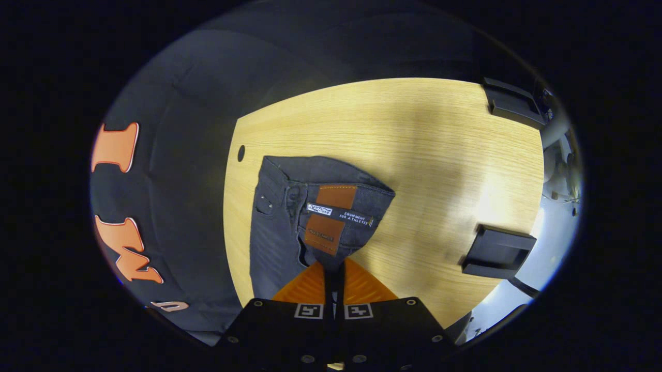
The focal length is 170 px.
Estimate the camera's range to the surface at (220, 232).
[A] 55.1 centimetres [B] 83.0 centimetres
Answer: A
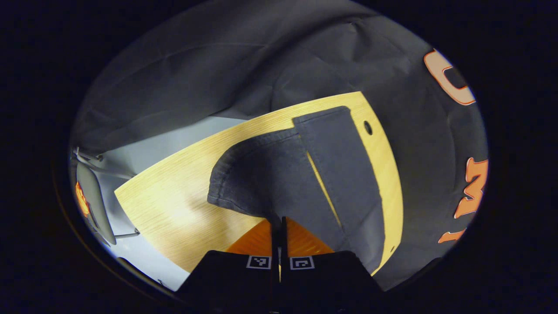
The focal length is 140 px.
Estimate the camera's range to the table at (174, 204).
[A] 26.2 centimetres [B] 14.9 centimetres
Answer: B
